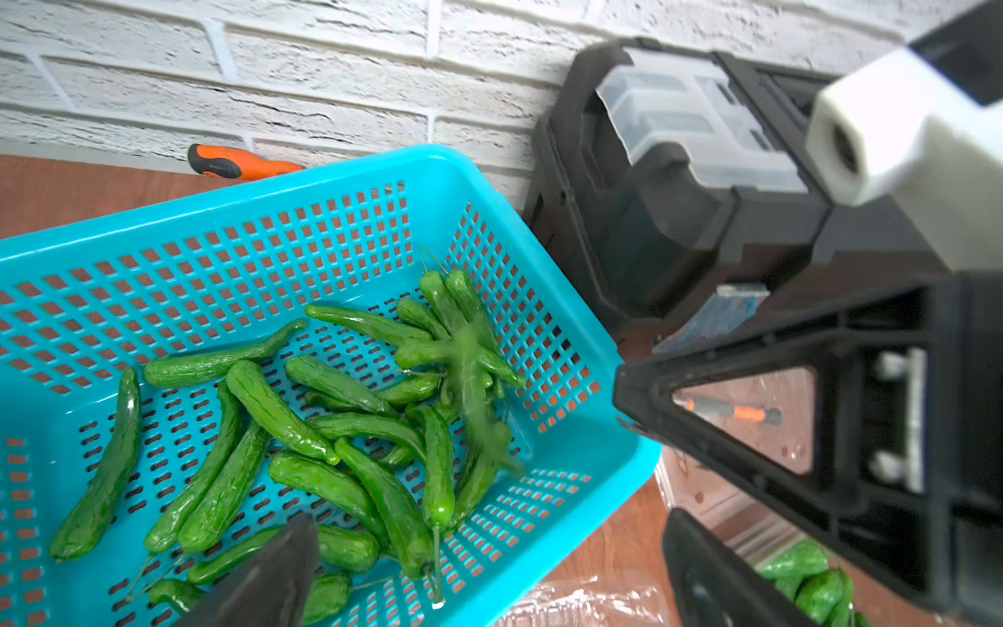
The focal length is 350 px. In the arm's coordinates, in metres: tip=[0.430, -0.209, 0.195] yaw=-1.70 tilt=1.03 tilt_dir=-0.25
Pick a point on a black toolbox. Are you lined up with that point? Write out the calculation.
Black toolbox: pixel (653, 218)
Where the gripper would land if it went straight down: (451, 533)
Offset right in the picture ≈ 0.091 m
Offset up in the picture ≈ 0.137 m
Picture right, in the arm's axes = (cos(yaw), sin(yaw)) = (cos(-1.70), sin(-1.70)) = (-0.129, -0.992)
Picture up, in the arm's axes = (-sin(yaw), cos(yaw)) = (0.992, -0.129)
Move = offset right · picture right + offset up · picture up = 0.091 · (-0.129, -0.992) + 0.137 · (0.992, -0.129) = (0.124, -0.108) m
Target = tip + move = (0.430, -0.209) + (0.124, -0.108) = (0.554, -0.317) m
Distance to move = √(0.124² + (-0.108)²) = 0.164 m
Lined up (within 0.02 m)? 0.164 ≥ 0.02, so no
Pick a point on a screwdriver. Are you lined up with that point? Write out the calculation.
Screwdriver: pixel (210, 160)
Where the gripper would land if it went straight down: (451, 533)
Offset right in the picture ≈ -0.250 m
Offset up in the picture ≈ 0.295 m
Picture right, in the arm's axes = (cos(yaw), sin(yaw)) = (cos(-1.70), sin(-1.70)) = (-0.129, -0.992)
Picture up, in the arm's axes = (-sin(yaw), cos(yaw)) = (0.992, -0.129)
Move = offset right · picture right + offset up · picture up = -0.250 · (-0.129, -0.992) + 0.295 · (0.992, -0.129) = (0.325, 0.210) m
Target = tip + move = (0.430, -0.209) + (0.325, 0.210) = (0.755, 0.001) m
Distance to move = √(0.325² + 0.210²) = 0.387 m
Lined up (within 0.02 m)? 0.387 ≥ 0.02, so no
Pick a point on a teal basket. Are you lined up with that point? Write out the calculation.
Teal basket: pixel (189, 275)
Where the gripper would land if it went straight down: (451, 533)
Offset right in the picture ≈ -0.176 m
Offset up in the picture ≈ 0.131 m
Picture right, in the arm's axes = (cos(yaw), sin(yaw)) = (cos(-1.70), sin(-1.70)) = (-0.129, -0.992)
Picture up, in the arm's axes = (-sin(yaw), cos(yaw)) = (0.992, -0.129)
Move = offset right · picture right + offset up · picture up = -0.176 · (-0.129, -0.992) + 0.131 · (0.992, -0.129) = (0.153, 0.158) m
Target = tip + move = (0.430, -0.209) + (0.153, 0.158) = (0.583, -0.051) m
Distance to move = √(0.153² + 0.158²) = 0.220 m
Lined up (within 0.02 m)? 0.220 ≥ 0.02, so no
